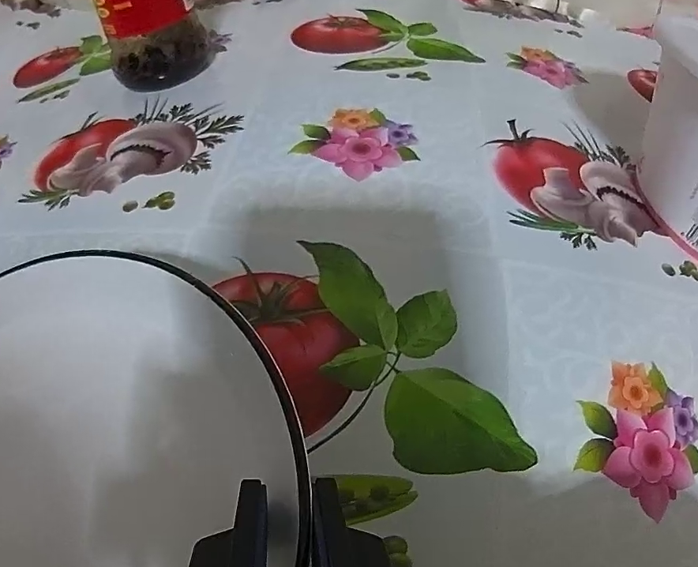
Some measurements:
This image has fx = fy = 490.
> How far from the camera would you say the spot at <158, 181> is in millimetres?
Close to 219 mm.
> what depth is the spot at <159, 414> at
Give it in millimetres.
Approximately 147 mm.
> Quick one: the spot at <34, 302> nearer the lens than the spot at <158, 508>?
Nope
> camera to the spot at <214, 222> distance pls
Give it in millimetres.
201 mm from the camera.
> Along the viewing direction, how far away is the spot at <405, 39> in millimetres?
About 308 mm.
> Estimate the distance between the camera and the spot at <524, 80>. Give it in millimetres.
Roughly 279 mm from the viewpoint.
